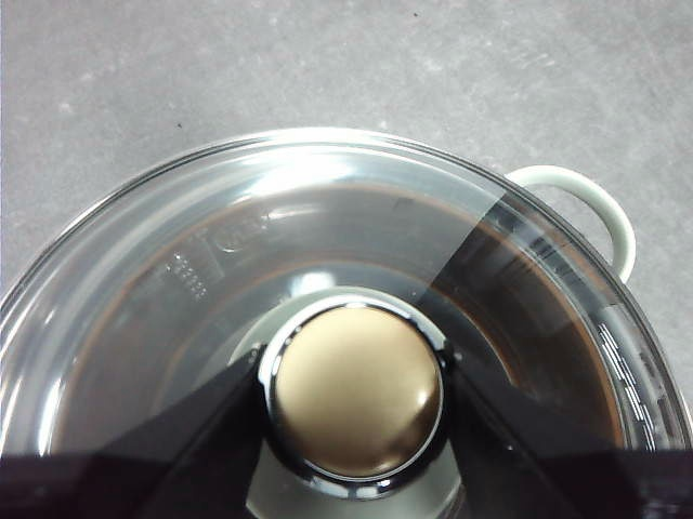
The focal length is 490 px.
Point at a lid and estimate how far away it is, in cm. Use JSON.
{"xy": [145, 300], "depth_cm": 19.0}
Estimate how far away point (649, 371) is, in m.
0.178
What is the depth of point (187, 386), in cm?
19.8
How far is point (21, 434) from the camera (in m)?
0.167
